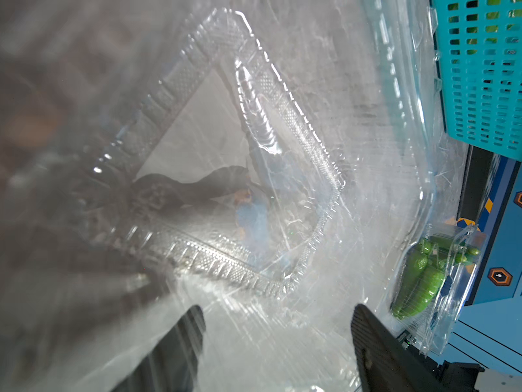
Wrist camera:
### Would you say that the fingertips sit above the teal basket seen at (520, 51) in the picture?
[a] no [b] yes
[a]

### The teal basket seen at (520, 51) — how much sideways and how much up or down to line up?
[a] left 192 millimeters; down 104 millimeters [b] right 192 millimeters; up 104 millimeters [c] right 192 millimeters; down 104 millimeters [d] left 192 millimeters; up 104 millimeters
[b]

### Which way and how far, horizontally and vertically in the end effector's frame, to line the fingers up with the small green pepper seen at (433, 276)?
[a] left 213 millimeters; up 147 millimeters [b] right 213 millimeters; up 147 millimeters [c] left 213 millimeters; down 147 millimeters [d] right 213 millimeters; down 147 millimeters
[d]

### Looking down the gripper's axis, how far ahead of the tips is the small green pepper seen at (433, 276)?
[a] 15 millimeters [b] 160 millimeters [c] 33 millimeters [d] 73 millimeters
[b]

